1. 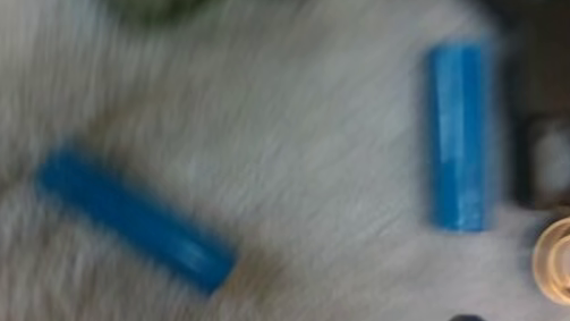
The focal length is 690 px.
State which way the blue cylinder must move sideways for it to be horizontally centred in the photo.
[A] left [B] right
[A] left
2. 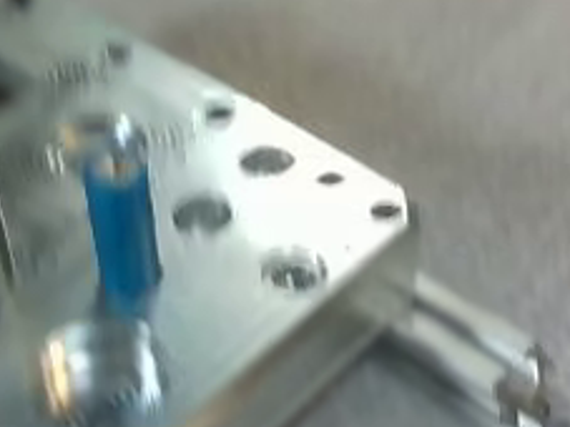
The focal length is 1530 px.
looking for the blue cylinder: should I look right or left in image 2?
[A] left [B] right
[A] left
